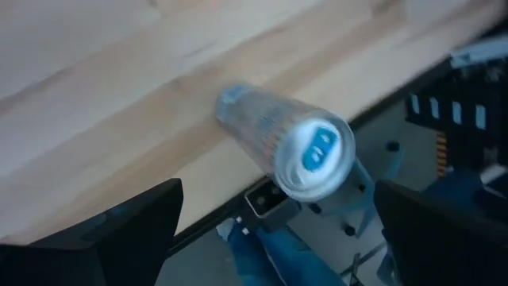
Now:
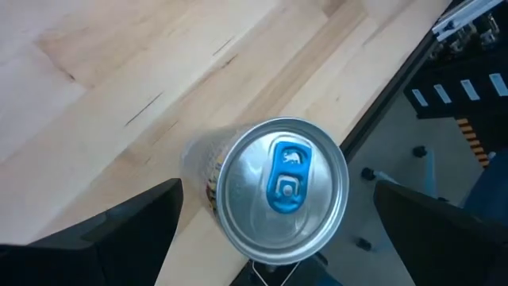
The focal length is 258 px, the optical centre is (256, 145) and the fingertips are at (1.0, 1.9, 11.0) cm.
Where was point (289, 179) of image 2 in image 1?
[318, 151]
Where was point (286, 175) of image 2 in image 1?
[315, 149]
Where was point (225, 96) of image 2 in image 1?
[265, 59]
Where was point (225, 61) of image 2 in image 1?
[276, 29]
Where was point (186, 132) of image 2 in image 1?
[226, 80]
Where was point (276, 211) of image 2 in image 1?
[304, 168]
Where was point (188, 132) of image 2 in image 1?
[227, 80]
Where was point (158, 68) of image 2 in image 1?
[220, 18]
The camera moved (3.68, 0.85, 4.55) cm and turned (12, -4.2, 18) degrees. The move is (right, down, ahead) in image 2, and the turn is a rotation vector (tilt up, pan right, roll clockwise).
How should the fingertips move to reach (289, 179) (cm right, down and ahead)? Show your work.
Same point in image 1: (318, 151)
Lens distortion: small
Corrected for the turn = (318, 151) rotated by (-12, 4.2, -18) degrees = (347, 182)
Disparity in x = 347 - 289 = 58 px
Pixels from centre = 347 - 256 = 91 px
Depth = (focal length * move right - pixels from centre * move ahead) / disparity = (258 * 3.68 - 91 * 4.55) / 58 = (949.44 - 414.05) / 58 = 535.39 / 58 = 9.2 cm
Right of the camera = (x - centre x) * depth / focal length = (289 - 256) * 9.2 / 258 = 1.2 cm
Down from the camera = (y - centre y) * depth / focal length = (179 - 145) * 9.2 / 258 = 1.2 cm
From the fingertips = (right, down, depth) - fingertips = (1.2, 1.2, 9.2) - (1.0, 1.9, 11.0) = (0.2, -0.7, -1.8) cm
If I closed now, would that point be between the fingertips? maybe
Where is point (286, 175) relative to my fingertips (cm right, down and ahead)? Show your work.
Same point in image 1: (315, 149)
Lens distortion: small
Corrected for the turn = (315, 149) rotated by (-12, 4.2, -18) degrees = (343, 181)
Disparity in x = 343 - 286 = 57 px
Pixels from centre = 343 - 256 = 87 px
Depth = (focal length * move right - pixels from centre * move ahead) / disparity = (258 * 3.68 - 87 * 4.55) / 57 = (949.44 - 395.85) / 57 = 553.59 / 57 = 9.7 cm
Right of the camera = (x - centre x) * depth / focal length = (286 - 256) * 9.7 / 258 = 1.1 cm
Down from the camera = (y - centre y) * depth / focal length = (175 - 145) * 9.7 / 258 = 1.1 cm
From the fingertips = (right, down, depth) - fingertips = (1.1, 1.1, 9.7) - (1.0, 1.9, 11.0) = (0.1, -0.8, -1.3) cm
If I closed now, would that point be between the fingertips? maybe
